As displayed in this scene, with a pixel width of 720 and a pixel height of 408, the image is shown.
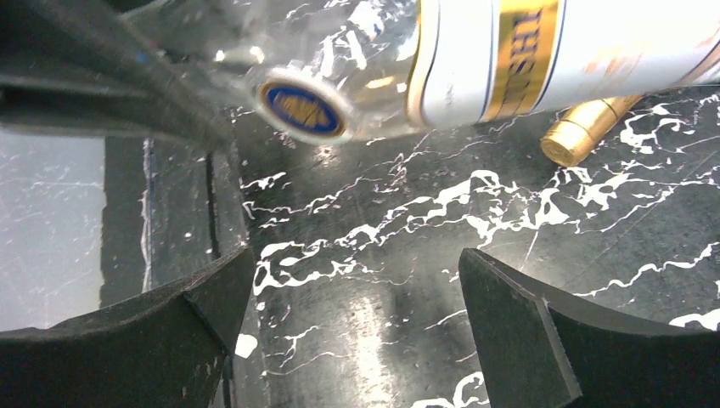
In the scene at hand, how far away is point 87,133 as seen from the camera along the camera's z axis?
0.135 m

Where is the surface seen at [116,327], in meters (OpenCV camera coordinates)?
(-0.046, 0.023, 0.069)

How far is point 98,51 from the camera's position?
0.109 m

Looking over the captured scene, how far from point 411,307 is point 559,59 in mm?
209

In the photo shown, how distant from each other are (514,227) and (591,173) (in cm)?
6.9

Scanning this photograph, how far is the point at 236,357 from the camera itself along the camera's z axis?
29.8 centimetres

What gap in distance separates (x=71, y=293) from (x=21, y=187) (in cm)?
16.4

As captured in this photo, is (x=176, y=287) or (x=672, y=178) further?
(x=672, y=178)

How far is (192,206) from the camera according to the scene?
0.353 metres

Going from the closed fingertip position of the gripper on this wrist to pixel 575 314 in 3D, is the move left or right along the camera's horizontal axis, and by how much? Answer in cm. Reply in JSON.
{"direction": "right", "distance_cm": 4.8}

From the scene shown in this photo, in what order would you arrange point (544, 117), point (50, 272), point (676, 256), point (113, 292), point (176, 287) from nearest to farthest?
point (176, 287), point (676, 256), point (544, 117), point (113, 292), point (50, 272)

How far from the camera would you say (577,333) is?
0.068 metres

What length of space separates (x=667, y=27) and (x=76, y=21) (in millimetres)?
157

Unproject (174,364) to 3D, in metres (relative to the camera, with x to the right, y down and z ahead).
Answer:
(-0.044, 0.037, 0.086)

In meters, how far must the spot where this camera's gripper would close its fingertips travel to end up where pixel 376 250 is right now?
0.145

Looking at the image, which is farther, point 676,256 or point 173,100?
point 676,256

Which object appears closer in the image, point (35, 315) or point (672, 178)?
point (672, 178)

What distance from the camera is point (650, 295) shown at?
238 mm

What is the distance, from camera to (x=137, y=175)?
37.7cm

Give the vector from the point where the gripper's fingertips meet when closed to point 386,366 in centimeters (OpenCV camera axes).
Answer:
(2.1, 9.6, 11.6)

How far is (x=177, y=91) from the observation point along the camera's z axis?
12.5cm

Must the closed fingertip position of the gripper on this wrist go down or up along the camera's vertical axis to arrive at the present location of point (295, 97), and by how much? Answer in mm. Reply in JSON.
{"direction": "up", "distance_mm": 52}

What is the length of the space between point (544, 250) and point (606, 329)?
0.714 ft

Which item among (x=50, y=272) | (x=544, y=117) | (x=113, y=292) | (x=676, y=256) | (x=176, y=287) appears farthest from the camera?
(x=50, y=272)

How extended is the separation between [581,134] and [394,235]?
145 mm

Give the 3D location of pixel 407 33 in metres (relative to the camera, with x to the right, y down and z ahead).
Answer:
(0.013, -0.047, 0.099)

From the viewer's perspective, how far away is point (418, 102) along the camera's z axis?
0.109 meters
